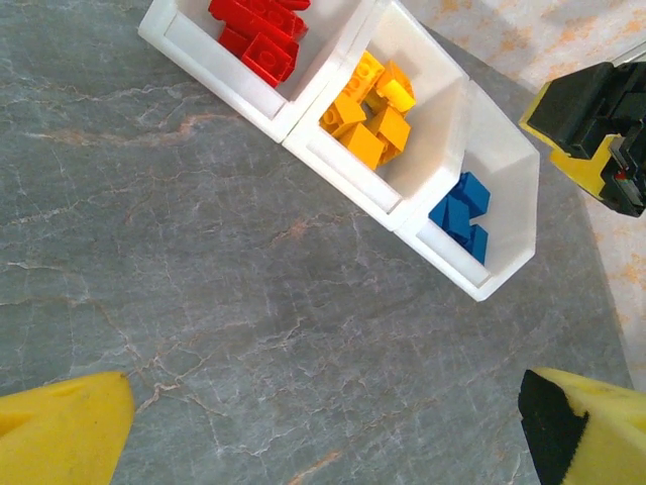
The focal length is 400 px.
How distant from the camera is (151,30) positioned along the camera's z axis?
0.859ft

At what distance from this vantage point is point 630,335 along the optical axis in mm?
617

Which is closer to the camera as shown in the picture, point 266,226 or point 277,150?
point 266,226

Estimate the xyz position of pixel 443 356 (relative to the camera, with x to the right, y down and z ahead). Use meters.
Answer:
(0.117, 0.105, 0.369)

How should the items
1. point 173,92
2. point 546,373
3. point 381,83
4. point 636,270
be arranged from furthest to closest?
point 636,270 → point 381,83 → point 173,92 → point 546,373

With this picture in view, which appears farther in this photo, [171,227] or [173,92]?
[173,92]

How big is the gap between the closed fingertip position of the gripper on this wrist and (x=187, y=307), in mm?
181

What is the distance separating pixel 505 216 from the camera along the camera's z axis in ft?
1.340

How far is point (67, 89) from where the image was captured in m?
0.252

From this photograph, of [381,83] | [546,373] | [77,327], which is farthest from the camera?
[381,83]

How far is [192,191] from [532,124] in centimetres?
25.3

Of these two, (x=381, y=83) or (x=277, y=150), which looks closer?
(x=277, y=150)

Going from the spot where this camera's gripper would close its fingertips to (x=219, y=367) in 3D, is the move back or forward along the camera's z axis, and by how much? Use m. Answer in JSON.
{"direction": "forward", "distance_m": 0.159}

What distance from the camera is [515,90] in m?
0.657

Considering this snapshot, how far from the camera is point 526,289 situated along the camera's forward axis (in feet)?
1.591

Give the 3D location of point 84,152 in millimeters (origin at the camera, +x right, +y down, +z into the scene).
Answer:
(-146, -57, 246)

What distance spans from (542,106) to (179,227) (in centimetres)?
27.5

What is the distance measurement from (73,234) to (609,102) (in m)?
0.350

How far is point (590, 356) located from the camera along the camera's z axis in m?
0.525

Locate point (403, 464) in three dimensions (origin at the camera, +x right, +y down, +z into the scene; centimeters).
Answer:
(6.6, 17.2, 30.8)

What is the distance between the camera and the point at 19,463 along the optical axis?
6.3cm

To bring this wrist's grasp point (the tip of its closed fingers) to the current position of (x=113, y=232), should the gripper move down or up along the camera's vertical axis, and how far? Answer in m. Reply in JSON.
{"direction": "up", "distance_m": 0.041}

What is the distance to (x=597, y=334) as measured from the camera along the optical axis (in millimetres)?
553

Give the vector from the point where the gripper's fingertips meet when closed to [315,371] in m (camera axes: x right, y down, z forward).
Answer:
(-0.003, 0.059, 0.196)

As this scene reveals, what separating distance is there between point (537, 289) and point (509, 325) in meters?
0.094

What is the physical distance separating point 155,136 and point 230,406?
18.8 cm

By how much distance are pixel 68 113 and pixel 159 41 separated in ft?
0.250
